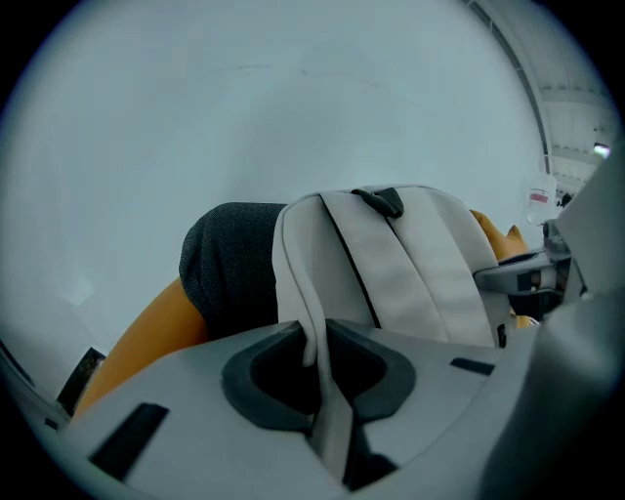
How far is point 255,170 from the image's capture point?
0.262 meters

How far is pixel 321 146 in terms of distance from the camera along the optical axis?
26.3cm

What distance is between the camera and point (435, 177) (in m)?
0.310

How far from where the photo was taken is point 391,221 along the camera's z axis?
0.499 ft

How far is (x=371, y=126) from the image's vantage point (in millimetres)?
260

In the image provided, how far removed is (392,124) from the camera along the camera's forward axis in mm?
263

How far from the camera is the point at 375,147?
0.272 m

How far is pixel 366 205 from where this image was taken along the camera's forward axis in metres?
0.152
